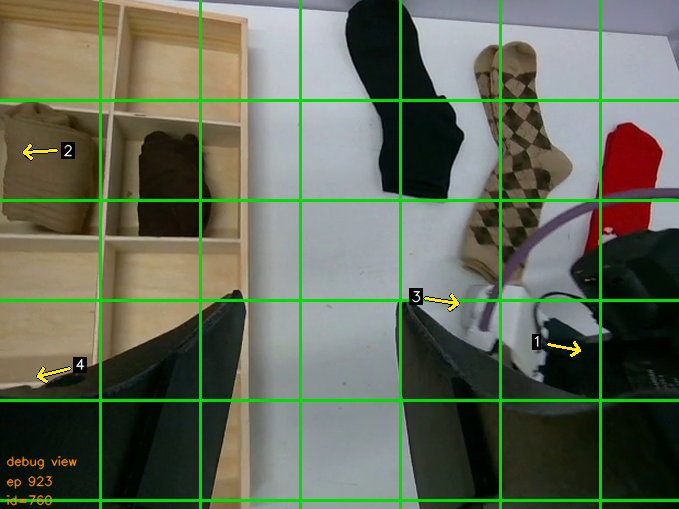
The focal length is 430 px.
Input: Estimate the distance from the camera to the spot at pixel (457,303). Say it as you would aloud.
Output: eighteen inches
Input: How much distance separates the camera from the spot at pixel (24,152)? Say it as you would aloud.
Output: thirteen inches
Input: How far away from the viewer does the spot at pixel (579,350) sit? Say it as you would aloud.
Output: thirteen inches
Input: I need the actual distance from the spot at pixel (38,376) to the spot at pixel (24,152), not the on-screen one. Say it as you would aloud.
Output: seven inches
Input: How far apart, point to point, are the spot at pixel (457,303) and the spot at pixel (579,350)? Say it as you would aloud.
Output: six inches
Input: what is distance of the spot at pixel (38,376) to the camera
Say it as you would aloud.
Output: thirteen inches
